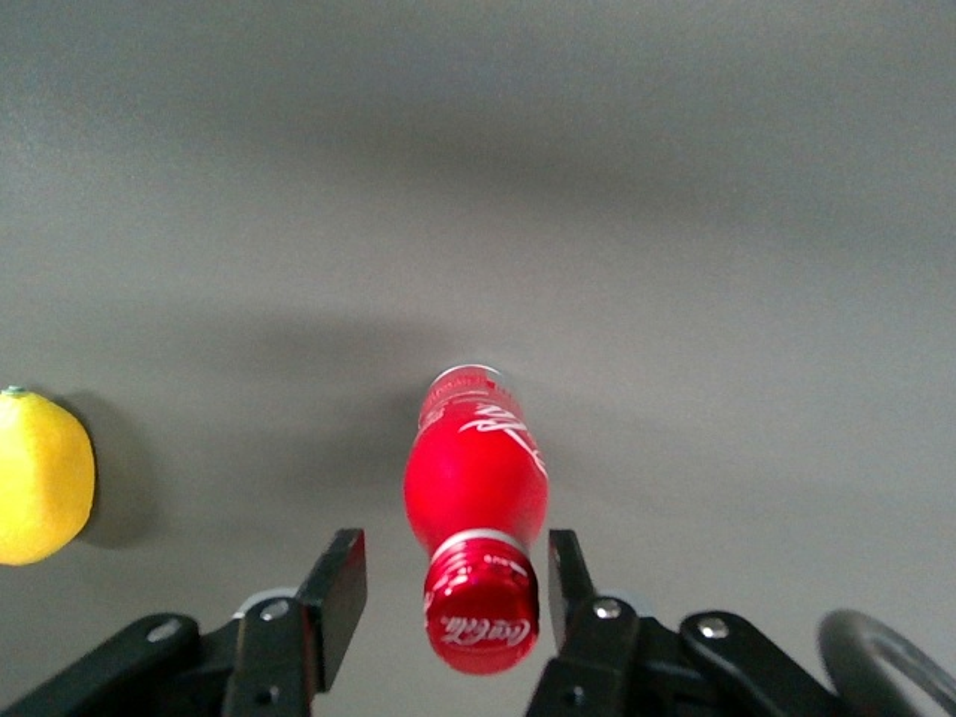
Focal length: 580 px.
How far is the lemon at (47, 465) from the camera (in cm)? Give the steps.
Real size ≈ 7.3 cm
Edge pixels: (47, 401), (47, 556)
Size in pixels = 556 − 401 = 155 px
Depth = focal length × real size ÷ size in pixels = 580 × 7.3 ÷ 155 = 27.3 cm
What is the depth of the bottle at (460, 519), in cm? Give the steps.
Real size ≈ 4.1 cm
Edge pixels: (410, 519), (542, 519)
Size in pixels = 542 − 410 = 132 px
Depth = focal length × real size ÷ size in pixels = 580 × 4.1 ÷ 132 = 18.0 cm
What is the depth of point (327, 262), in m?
0.292
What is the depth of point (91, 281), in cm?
28.5
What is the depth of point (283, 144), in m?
0.281
